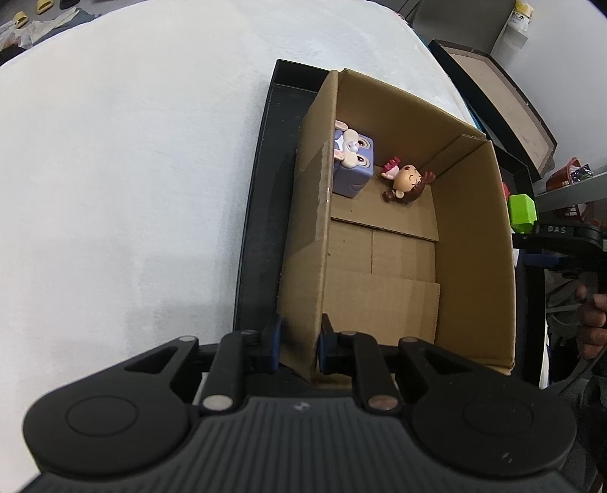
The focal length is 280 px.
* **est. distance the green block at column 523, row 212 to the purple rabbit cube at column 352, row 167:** 0.276 m.
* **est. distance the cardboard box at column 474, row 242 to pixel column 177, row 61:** 0.354 m.
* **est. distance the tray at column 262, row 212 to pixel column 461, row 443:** 0.215 m.
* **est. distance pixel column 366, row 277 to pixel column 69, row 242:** 0.254 m.
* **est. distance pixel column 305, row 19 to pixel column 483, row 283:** 0.411 m.
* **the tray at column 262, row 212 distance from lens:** 0.233 m.
